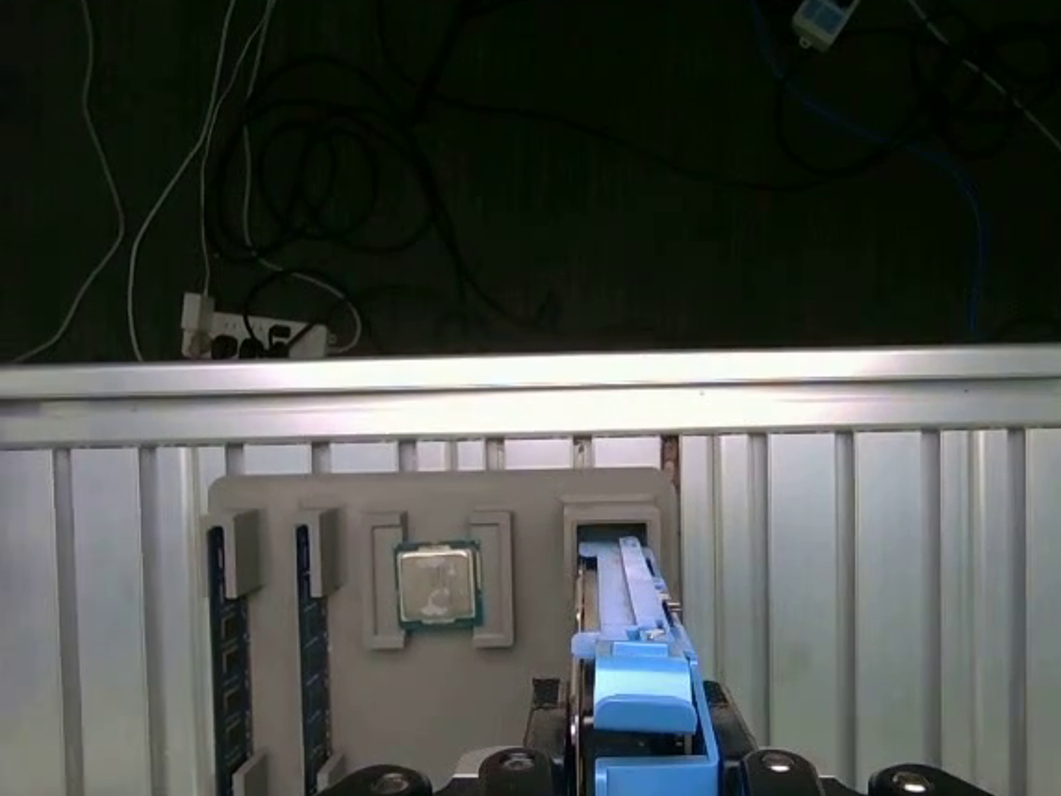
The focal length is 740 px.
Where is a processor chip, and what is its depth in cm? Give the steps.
Pixel: (438, 587)
Endpoints: (437, 545), (439, 627)
Size in pixels = sqrt((439 - 437)^2 + (627 - 545)^2) = 82 px
True size ≈ 3.5 cm
Depth = focal length * true size / size in pixels = 740 * 3.5 / 82 = 31.6 cm
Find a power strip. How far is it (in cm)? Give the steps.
Pixel: (212, 334)
Endpoints: (180, 326), (325, 326)
Size in pixels = 325 - 180 = 145 px
True size ≈ 21.7 cm
Depth = focal length * true size / size in pixels = 740 * 21.7 / 145 = 110.7 cm
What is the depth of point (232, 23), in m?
1.142
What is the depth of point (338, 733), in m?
0.325
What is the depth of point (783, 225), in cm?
115.6
